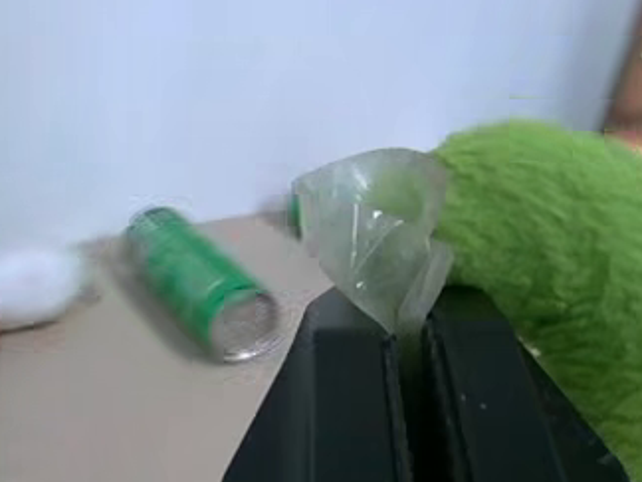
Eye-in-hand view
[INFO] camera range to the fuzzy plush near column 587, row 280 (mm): 91
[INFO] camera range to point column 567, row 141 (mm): 99
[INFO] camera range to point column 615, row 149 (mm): 100
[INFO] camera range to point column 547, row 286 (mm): 92
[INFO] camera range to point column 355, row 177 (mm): 93
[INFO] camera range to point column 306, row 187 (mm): 97
